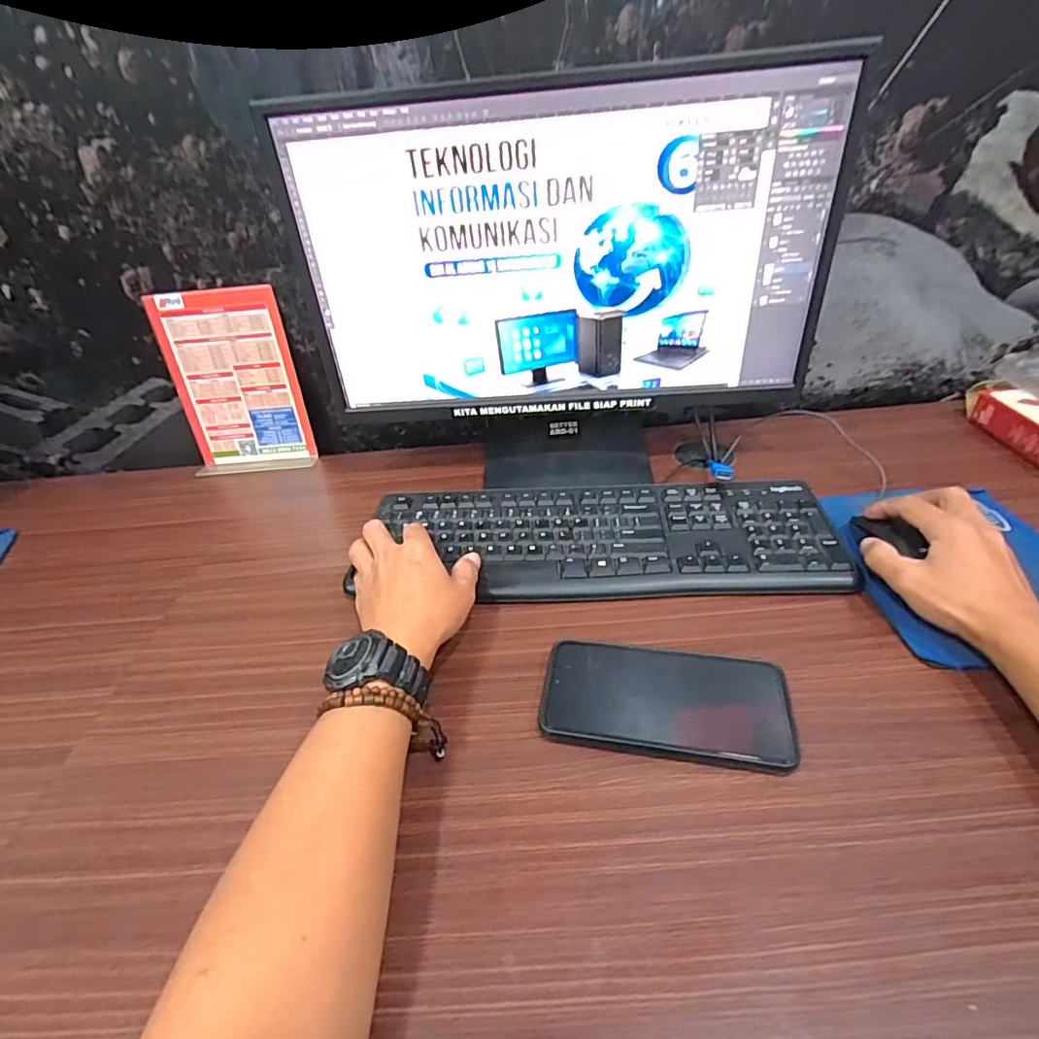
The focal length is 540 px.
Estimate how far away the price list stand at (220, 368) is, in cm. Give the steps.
Edges: (206, 289), (256, 470)
Real span across the view ≈ 23.1 cm
Apparent span = sqrt((256 - 206)^2 + (470 - 289)^2) = 188 px
Depth = focal length * real span / apparent span = 540 * 23.1 / 188 = 66.4 cm
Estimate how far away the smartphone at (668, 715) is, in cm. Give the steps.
Edges: (543, 687), (794, 723)
Real span across the view ≈ 17.4 cm
Apparent span = sqrt((794 - 543)^2 + (723 - 687)^2) = 254 px
Depth = focal length * real span / apparent span = 540 * 17.4 / 254 = 37.0 cm
